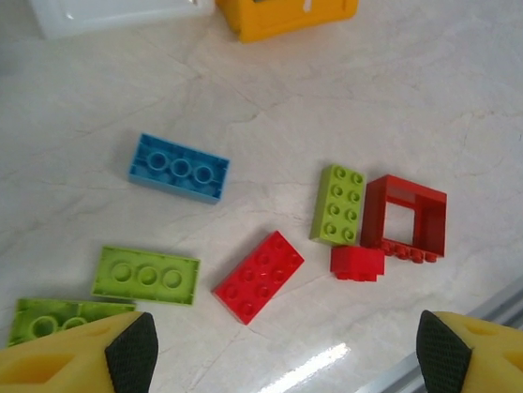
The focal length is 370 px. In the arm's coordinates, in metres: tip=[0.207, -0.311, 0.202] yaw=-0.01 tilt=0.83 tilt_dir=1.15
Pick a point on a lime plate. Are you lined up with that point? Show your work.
Lime plate: at (146, 274)
Spot straight below the gripper: (182, 313)
Offset right in the picture ≈ -0.025 m
Offset up in the picture ≈ 0.026 m
Picture right, in the arm's axes = (cos(yaw), sin(yaw)) = (cos(-0.01), sin(-0.01)) = (1.000, -0.010)
Picture up, in the arm's axes = (-sin(yaw), cos(yaw)) = (0.010, 1.000)
Move = offset right × picture right + offset up × picture up = -0.025 × (1.000, -0.010) + 0.026 × (0.010, 1.000) = (-0.025, 0.026) m
New position = tip + move = (0.207, -0.311) + (-0.025, 0.026) = (0.182, -0.285) m
Length of the move = √((-0.025)² + 0.026²) = 0.036 m
Lined up (within 0.02 m)? 0.036 ≥ 0.02, so no
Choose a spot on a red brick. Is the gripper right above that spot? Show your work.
Red brick: at (260, 277)
Spot straight below the gripper: (182, 313)
Offset right in the picture ≈ 0.050 m
Offset up in the picture ≈ 0.024 m
Picture right, in the arm's axes = (cos(yaw), sin(yaw)) = (cos(-0.01), sin(-0.01)) = (1.000, -0.010)
Picture up, in the arm's axes = (-sin(yaw), cos(yaw)) = (0.010, 1.000)
Move = offset right × picture right + offset up × picture up = 0.050 × (1.000, -0.010) + 0.024 × (0.010, 1.000) = (0.050, 0.024) m
New position = tip + move = (0.207, -0.311) + (0.050, 0.024) = (0.257, -0.287) m
Length of the move = √(0.050² + 0.024²) = 0.055 m
Lined up (within 0.02 m)? 0.055 ≥ 0.02, so no
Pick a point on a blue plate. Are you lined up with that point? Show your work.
Blue plate: at (179, 167)
Spot straight below the gripper: (182, 313)
Offset right in the picture ≈ -0.011 m
Offset up in the picture ≈ 0.100 m
Picture right, in the arm's axes = (cos(yaw), sin(yaw)) = (cos(-0.01), sin(-0.01)) = (1.000, -0.010)
Picture up, in the arm's axes = (-sin(yaw), cos(yaw)) = (0.010, 1.000)
Move = offset right × picture right + offset up × picture up = -0.011 × (1.000, -0.010) + 0.100 × (0.010, 1.000) = (-0.010, 0.100) m
New position = tip + move = (0.207, -0.311) + (-0.010, 0.100) = (0.197, -0.211) m
Length of the move = √((-0.010)² + 0.100²) = 0.100 m
Lined up (within 0.02 m)? 0.100 ≥ 0.02, so no
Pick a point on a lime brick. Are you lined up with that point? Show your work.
Lime brick: at (338, 204)
Spot straight below the gripper: (182, 313)
Offset right in the picture ≈ 0.115 m
Offset up in the picture ≈ 0.082 m
Picture right, in the arm's axes = (cos(yaw), sin(yaw)) = (cos(-0.01), sin(-0.01)) = (1.000, -0.010)
Picture up, in the arm's axes = (-sin(yaw), cos(yaw)) = (0.010, 1.000)
Move = offset right × picture right + offset up × picture up = 0.115 × (1.000, -0.010) + 0.082 × (0.010, 1.000) = (0.116, 0.081) m
New position = tip + move = (0.207, -0.311) + (0.116, 0.081) = (0.323, -0.230) m
Length of the move = √(0.116² + 0.081²) = 0.141 m
Lined up (within 0.02 m)? 0.141 ≥ 0.02, so no
